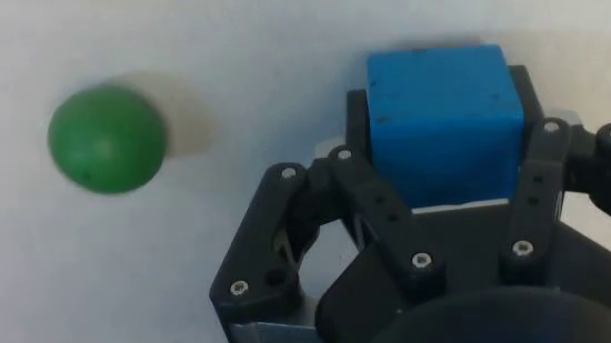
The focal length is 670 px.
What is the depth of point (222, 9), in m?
0.26
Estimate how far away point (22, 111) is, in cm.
29.0
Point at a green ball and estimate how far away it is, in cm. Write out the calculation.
Position in the image: (107, 139)
Edges: (69, 178), (146, 101)
Apparent size = sqrt((146 - 69)^2 + (178 - 101)^2) = 109 px
True size: about 4.2 cm
Distance = focal length * true size / apparent size = 670 * 4.2 / 109 = 25.8 cm
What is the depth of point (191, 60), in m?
0.27
